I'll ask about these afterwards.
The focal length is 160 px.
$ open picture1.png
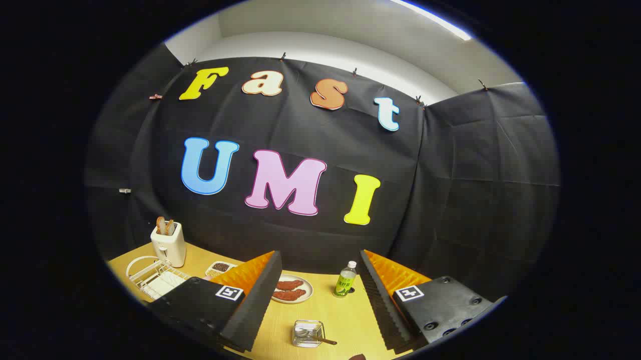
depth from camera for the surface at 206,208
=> about 0.652 m
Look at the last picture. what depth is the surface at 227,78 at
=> about 0.618 m
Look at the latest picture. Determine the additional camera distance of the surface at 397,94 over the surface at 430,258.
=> about 0.188 m
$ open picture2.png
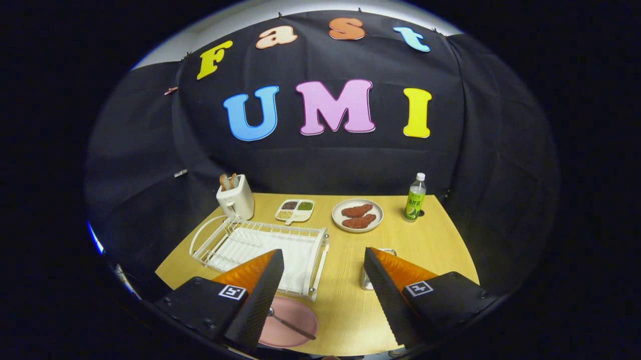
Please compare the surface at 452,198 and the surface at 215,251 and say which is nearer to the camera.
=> the surface at 215,251
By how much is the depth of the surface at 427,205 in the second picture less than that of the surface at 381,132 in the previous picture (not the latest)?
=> 0.222 m
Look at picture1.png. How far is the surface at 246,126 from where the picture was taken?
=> about 0.685 m
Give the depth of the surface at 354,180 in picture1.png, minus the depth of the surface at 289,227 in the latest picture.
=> 0.334 m
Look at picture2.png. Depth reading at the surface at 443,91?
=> about 0.545 m
